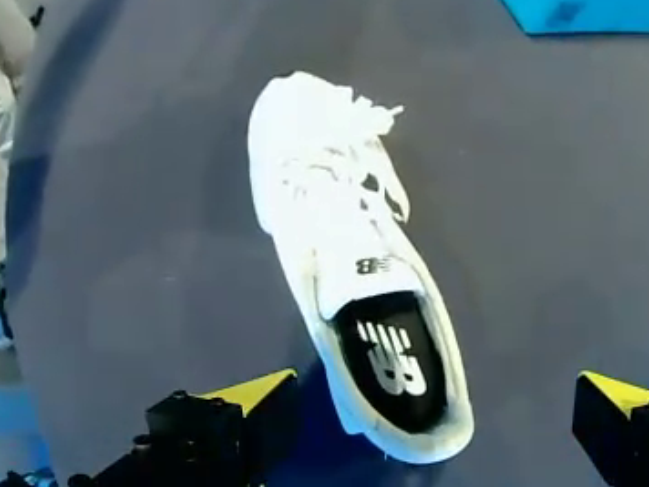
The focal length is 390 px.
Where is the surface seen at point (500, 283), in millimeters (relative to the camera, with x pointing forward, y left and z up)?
(287, -141, -33)

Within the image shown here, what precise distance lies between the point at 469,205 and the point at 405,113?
0.10 meters

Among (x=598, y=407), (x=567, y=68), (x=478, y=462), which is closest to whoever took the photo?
(x=598, y=407)

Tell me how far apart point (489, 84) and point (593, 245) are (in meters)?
0.19

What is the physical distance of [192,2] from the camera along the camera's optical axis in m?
0.39

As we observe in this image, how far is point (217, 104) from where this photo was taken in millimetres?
342

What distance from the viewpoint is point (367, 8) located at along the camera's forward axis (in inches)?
14.38

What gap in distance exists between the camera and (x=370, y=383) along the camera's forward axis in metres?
0.23

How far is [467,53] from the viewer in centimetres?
34.4

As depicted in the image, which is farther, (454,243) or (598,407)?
(454,243)

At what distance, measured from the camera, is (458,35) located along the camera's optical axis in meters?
0.35

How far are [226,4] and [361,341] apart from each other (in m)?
0.39

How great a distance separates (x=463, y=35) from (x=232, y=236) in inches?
12.17

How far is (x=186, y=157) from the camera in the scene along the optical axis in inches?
13.02

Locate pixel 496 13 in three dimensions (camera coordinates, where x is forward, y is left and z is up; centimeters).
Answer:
(35.9, -18.3, 27.4)

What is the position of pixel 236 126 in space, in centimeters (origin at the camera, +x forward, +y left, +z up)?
(33.5, 8.5, 10.3)

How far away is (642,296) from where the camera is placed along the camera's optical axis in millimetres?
270

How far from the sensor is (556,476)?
9.48 inches

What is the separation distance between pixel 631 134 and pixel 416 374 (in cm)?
35.6

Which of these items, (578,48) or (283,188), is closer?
(283,188)

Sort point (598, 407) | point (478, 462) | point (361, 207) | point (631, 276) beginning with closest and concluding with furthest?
point (598, 407) < point (361, 207) < point (478, 462) < point (631, 276)

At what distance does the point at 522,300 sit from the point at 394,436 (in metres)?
0.17

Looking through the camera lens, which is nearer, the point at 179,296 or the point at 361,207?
the point at 361,207
